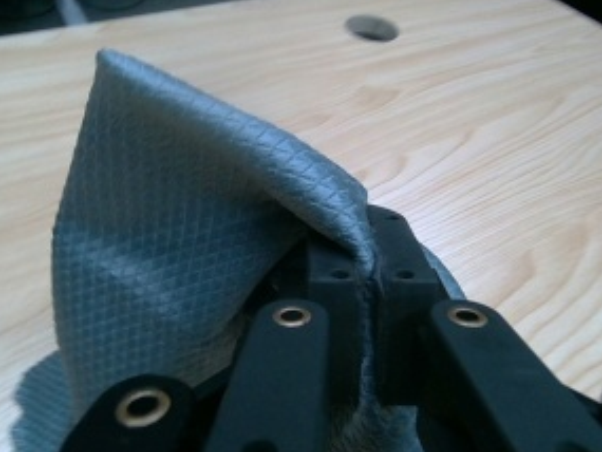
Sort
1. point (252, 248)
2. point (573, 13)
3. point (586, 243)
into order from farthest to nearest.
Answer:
point (573, 13)
point (586, 243)
point (252, 248)

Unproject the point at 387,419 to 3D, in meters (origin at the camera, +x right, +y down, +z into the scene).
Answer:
(0.016, 0.036, 0.085)

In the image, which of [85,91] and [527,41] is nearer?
[85,91]

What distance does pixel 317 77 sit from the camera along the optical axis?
1.161 ft

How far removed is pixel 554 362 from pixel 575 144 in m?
0.191

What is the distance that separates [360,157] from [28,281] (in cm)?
20.0

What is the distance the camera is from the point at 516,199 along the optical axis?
0.291 metres

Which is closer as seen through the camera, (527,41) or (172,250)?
(172,250)

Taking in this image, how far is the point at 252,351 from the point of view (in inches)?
2.49

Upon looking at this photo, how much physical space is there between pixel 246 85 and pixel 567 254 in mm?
241

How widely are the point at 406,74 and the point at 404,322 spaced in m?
0.332

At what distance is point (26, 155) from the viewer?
0.268 m

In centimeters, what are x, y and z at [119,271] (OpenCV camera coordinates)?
(-4.3, 1.1, 11.0)

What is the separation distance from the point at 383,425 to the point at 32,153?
265mm

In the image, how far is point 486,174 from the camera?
0.303m

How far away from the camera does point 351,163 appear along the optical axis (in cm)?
29.4

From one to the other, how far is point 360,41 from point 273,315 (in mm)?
375

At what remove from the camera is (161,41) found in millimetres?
362

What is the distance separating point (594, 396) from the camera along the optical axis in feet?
0.692

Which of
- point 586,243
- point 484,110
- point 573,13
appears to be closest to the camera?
point 586,243

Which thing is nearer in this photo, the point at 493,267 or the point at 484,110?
the point at 493,267

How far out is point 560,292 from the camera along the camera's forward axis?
0.247m

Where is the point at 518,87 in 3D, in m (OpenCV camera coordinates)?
(0.182, -0.116, 0.378)
